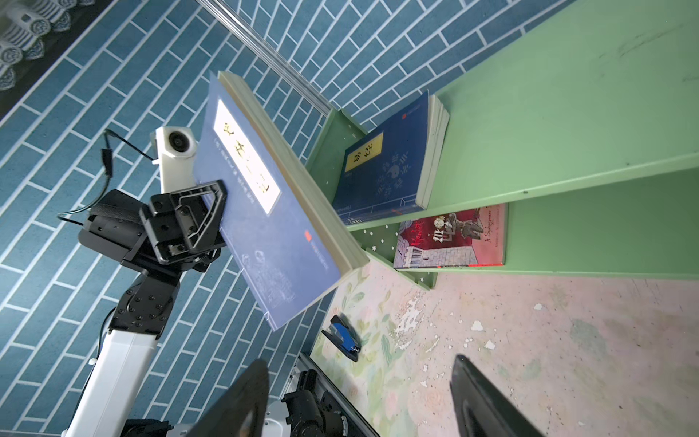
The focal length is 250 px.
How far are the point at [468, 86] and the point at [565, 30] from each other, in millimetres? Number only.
94
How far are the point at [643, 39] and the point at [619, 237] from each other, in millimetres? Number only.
168
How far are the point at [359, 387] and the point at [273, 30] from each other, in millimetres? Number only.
901
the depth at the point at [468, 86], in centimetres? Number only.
30.4
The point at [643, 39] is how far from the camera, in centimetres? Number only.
17.3
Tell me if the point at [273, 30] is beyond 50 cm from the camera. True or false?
true
